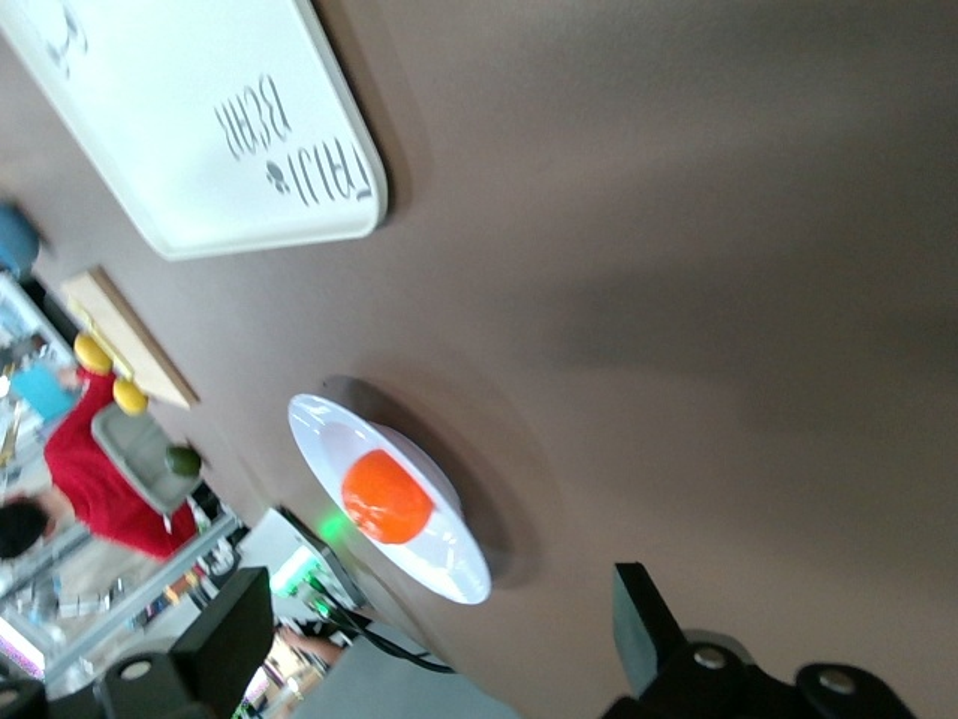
hmm, the orange @ (386, 502)... left of my hand or right?
A: left B: right
-> A
How far do I need to slide sideways to line up with the plate @ (440, 557)?
A: right by 0.02 metres B: left by 0.02 metres
-> B
